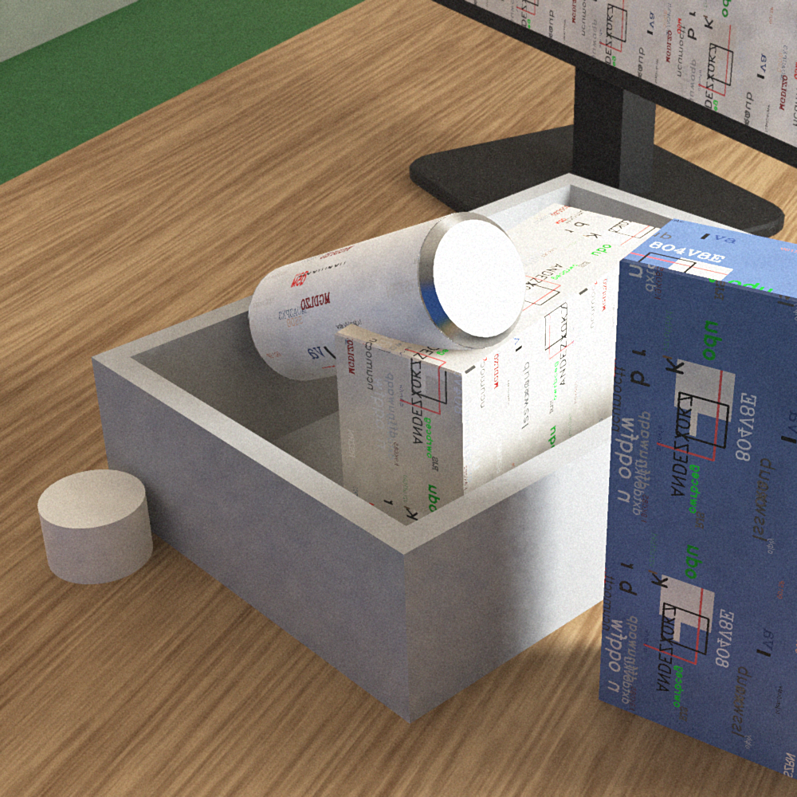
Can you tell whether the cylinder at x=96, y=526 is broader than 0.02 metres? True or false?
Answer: True
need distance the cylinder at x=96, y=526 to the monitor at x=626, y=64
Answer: About 0.45 metres
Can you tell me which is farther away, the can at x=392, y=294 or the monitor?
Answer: The monitor
